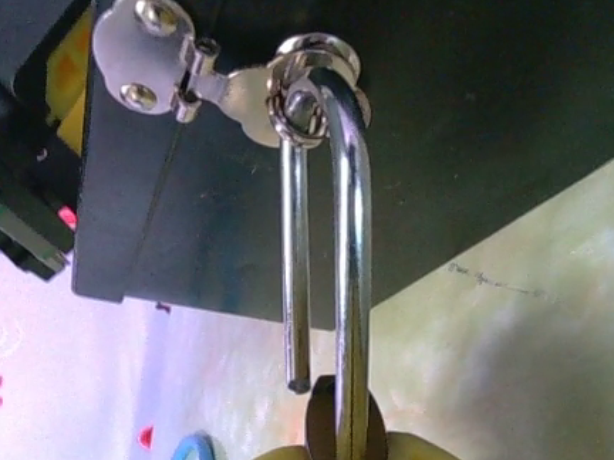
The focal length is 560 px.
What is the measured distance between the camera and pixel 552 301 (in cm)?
10.1

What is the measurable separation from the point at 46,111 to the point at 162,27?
0.375ft

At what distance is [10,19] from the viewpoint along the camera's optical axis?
155 mm

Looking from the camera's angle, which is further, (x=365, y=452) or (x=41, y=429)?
(x=41, y=429)

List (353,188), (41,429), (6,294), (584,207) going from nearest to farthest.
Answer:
(353,188) → (584,207) → (41,429) → (6,294)

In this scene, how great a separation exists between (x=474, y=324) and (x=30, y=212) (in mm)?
141

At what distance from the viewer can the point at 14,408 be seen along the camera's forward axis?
624 millimetres

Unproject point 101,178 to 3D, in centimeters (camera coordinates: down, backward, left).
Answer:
(-0.9, -10.1, 3.7)

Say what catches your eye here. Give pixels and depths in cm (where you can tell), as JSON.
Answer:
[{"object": "tin", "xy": [475, 43], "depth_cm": 7.3}, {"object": "clasp ring", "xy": [280, 104]}, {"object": "silver shackle", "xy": [360, 229], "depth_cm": 6.5}]

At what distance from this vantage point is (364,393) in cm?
7.3

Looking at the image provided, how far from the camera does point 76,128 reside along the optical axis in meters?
0.179

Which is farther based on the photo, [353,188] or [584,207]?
[584,207]

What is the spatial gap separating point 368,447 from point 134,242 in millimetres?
73

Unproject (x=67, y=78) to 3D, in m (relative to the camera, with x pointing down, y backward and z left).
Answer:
(-0.044, -0.167, 0.070)

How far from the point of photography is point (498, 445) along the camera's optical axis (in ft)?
0.347

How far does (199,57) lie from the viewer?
70 mm

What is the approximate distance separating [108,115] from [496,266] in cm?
8.3

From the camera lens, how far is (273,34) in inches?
2.77
